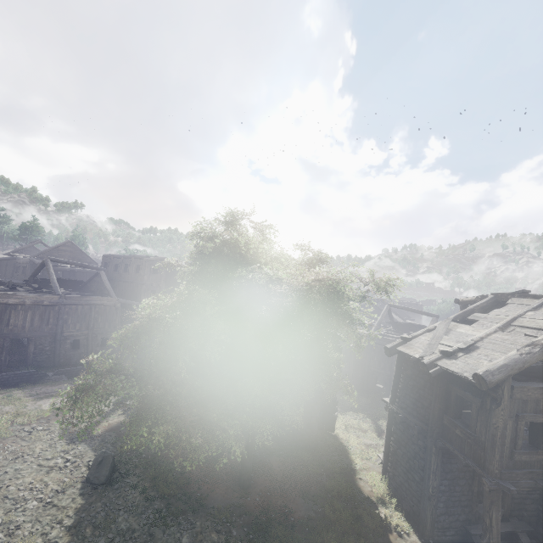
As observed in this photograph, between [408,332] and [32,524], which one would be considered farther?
[408,332]

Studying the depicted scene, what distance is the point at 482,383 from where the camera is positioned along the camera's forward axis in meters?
8.46

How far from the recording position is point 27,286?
23844 millimetres

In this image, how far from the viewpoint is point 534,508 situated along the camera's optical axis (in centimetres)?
1104

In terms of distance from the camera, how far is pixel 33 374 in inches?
732

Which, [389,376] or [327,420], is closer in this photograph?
[327,420]

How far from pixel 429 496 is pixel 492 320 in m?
7.55

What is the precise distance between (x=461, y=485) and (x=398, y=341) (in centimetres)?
573

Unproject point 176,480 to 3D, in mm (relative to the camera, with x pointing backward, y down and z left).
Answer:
(-11172, 8606, 3893)

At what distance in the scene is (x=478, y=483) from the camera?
1065 cm

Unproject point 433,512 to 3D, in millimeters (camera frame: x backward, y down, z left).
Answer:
(-10250, 9113, -6134)

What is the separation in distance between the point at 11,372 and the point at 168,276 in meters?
17.2

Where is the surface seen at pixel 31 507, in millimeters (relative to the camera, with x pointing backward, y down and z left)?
(-8938, 7778, 7890)

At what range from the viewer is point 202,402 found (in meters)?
8.63

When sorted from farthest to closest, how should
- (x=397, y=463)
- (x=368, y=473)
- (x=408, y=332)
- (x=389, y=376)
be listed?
(x=408, y=332) > (x=389, y=376) > (x=368, y=473) > (x=397, y=463)

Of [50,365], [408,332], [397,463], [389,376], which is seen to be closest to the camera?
[397,463]

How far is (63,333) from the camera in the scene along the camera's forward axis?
2288cm

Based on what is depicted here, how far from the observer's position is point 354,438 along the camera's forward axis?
1766cm

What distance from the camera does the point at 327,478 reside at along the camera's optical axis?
13.0 m

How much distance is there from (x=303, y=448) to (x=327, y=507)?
437 cm

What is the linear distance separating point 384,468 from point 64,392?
1384 cm

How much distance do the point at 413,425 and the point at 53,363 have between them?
26.4 meters

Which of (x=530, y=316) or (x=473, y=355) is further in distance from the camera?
(x=530, y=316)
